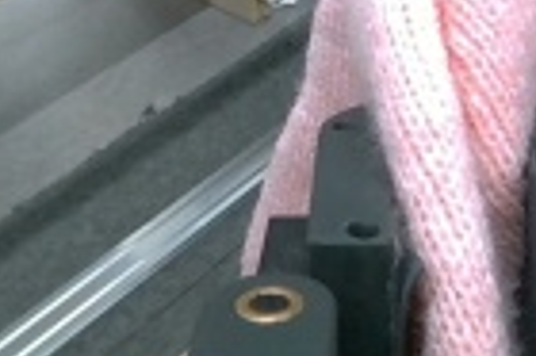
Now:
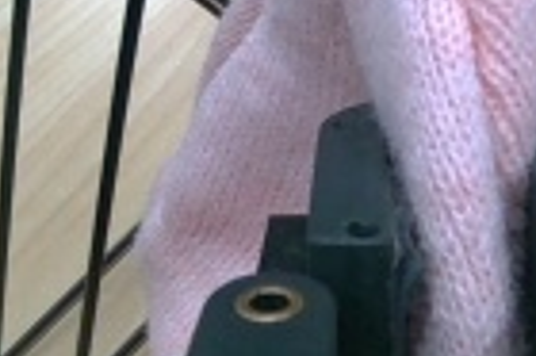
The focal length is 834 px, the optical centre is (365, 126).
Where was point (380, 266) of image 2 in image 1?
on the gripper
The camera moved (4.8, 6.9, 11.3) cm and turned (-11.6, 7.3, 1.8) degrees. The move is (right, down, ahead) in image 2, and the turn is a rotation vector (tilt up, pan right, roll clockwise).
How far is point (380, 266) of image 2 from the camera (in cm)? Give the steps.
In image 1: it moves with the camera, so can't triangulate
Depth ≈ 7.6 cm
